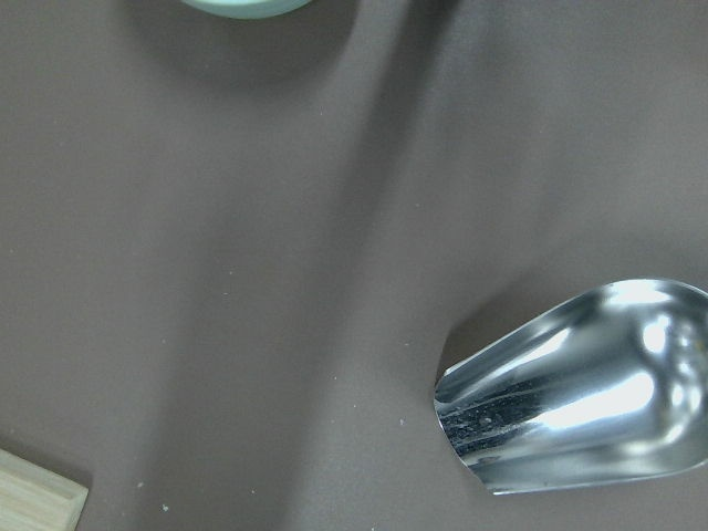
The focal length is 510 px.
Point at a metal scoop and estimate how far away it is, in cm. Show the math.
Position in the image: (585, 382)
Endpoints: (566, 301), (584, 485)
Span in the image = √((584 − 566)² + (485 − 301)²) = 185 px
True span ≈ 9.5 cm
Distance = focal length × true span / span in the image = 510 × 9.5 / 185 = 26.2 cm
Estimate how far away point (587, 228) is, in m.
0.275
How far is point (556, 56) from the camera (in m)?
0.273
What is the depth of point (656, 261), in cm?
27.4
